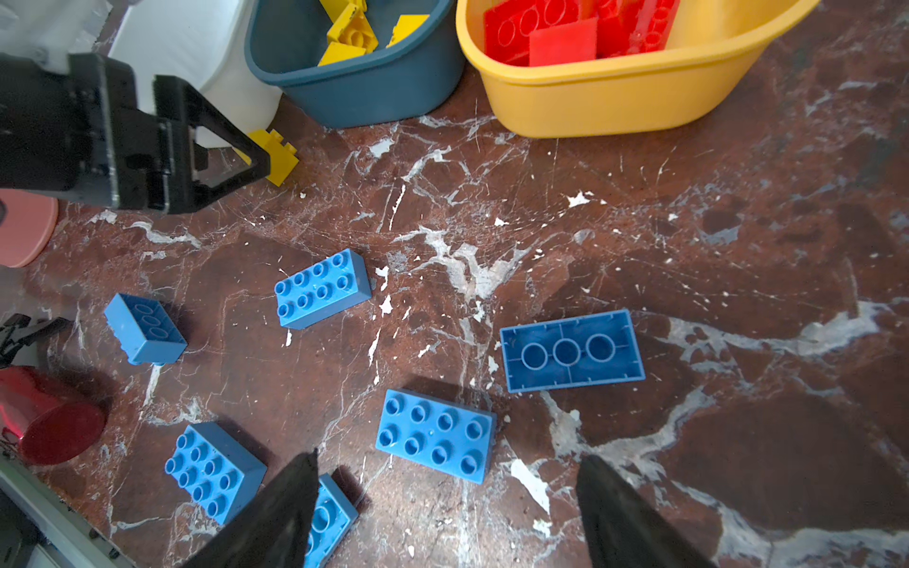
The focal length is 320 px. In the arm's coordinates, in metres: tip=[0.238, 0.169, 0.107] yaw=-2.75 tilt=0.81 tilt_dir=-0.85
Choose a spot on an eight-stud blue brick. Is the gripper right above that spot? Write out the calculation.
Eight-stud blue brick: pixel (329, 287)
Spot straight below the gripper: (488, 433)
Error right in the picture ~ -0.104 m
Error up in the picture ~ 0.083 m
Picture right, in the arm's axes = (cos(yaw), sin(yaw)) = (cos(-2.75), sin(-2.75)) = (-0.924, -0.382)
Picture up, in the arm's axes = (-sin(yaw), cos(yaw)) = (0.382, -0.924)
Move = error right * picture right + error up * picture up = -0.104 * (-0.924, -0.382) + 0.083 * (0.382, -0.924) = (0.128, -0.037) m
Goal = tip + move = (0.238, 0.169) + (0.128, -0.037) = (0.366, 0.132) m
Distance to move = sqrt(0.128**2 + (-0.037)**2) = 0.133 m
Lined up (within 0.02 m)? 0.133 >= 0.02, so no
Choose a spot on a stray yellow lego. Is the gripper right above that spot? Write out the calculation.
Stray yellow lego: pixel (352, 30)
Spot straight below the gripper: (488, 433)
Error right in the picture ~ -0.097 m
Error up in the picture ~ 0.286 m
Picture right, in the arm's axes = (cos(yaw), sin(yaw)) = (cos(-2.75), sin(-2.75)) = (-0.924, -0.382)
Picture up, in the arm's axes = (-sin(yaw), cos(yaw)) = (0.382, -0.924)
Move = error right * picture right + error up * picture up = -0.097 * (-0.924, -0.382) + 0.286 * (0.382, -0.924) = (0.199, -0.227) m
Goal = tip + move = (0.238, 0.169) + (0.199, -0.227) = (0.437, -0.058) m
Distance to move = sqrt(0.199**2 + (-0.227)**2) = 0.302 m
Lined up (within 0.02 m)? 0.302 >= 0.02, so no
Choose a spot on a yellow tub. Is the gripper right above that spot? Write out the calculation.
Yellow tub: pixel (645, 91)
Spot straight below the gripper: (488, 433)
Error right in the picture ~ 0.090 m
Error up in the picture ~ 0.153 m
Picture right, in the arm's axes = (cos(yaw), sin(yaw)) = (cos(-2.75), sin(-2.75)) = (-0.924, -0.382)
Picture up, in the arm's axes = (-sin(yaw), cos(yaw)) = (0.382, -0.924)
Move = error right * picture right + error up * picture up = 0.090 * (-0.924, -0.382) + 0.153 * (0.382, -0.924) = (-0.025, -0.176) m
Goal = tip + move = (0.238, 0.169) + (-0.025, -0.176) = (0.213, -0.007) m
Distance to move = sqrt((-0.025)**2 + (-0.176)**2) = 0.178 m
Lined up (within 0.02 m)? 0.178 >= 0.02, so no
